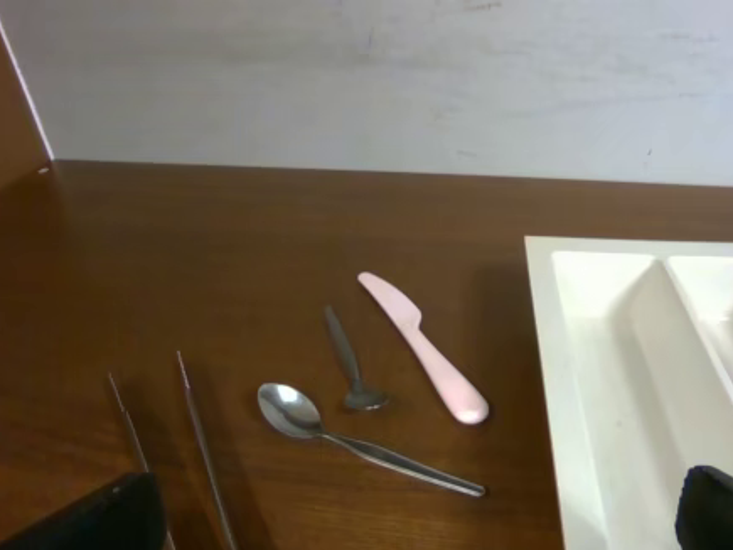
**Please say whether the thin metal utensil at 128,424 lies to the right of the robot's hand.**
No.

**whats the distance to the spoon at 290,412 from the gripper fingers
Report lengths in cm.**
The spoon at 290,412 is 24.7 centimetres away.

**How far forward until the jaws are level with the thin metal utensil at 128,424? Report lengths in cm.**
Looks like 18.7 centimetres.

